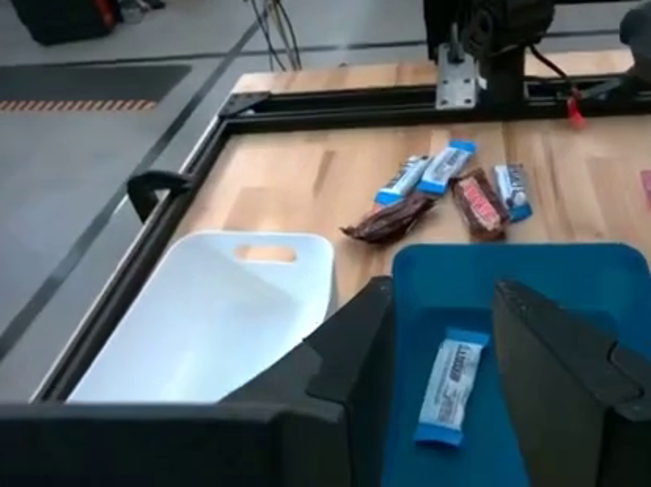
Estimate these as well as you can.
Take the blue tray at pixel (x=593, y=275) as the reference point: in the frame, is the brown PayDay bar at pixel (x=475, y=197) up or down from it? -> up
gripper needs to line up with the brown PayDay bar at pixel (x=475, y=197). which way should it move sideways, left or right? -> right
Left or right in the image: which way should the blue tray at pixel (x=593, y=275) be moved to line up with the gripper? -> left
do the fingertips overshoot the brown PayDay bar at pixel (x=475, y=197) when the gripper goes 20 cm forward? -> No.
